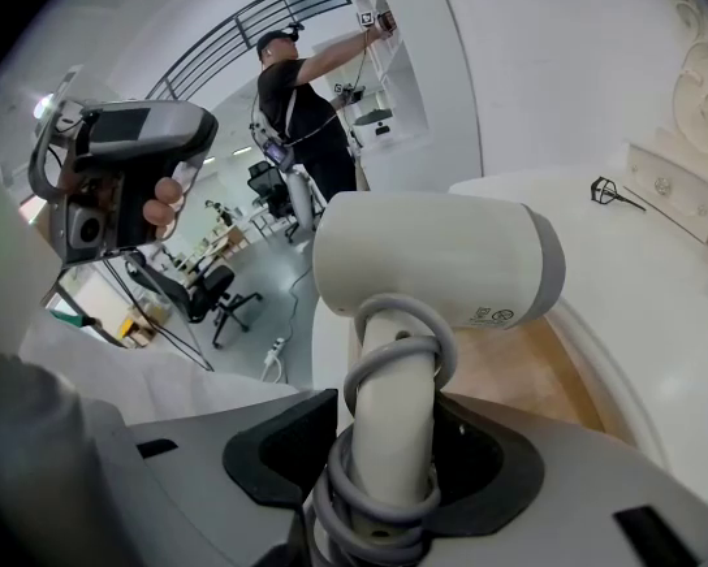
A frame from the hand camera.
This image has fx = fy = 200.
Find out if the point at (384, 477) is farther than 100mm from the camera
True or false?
false
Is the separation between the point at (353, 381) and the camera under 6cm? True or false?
false
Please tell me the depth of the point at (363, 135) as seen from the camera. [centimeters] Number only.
207.1
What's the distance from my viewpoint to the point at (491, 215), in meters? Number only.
0.076
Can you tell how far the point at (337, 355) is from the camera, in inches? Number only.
7.4
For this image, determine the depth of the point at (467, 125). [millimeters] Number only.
717
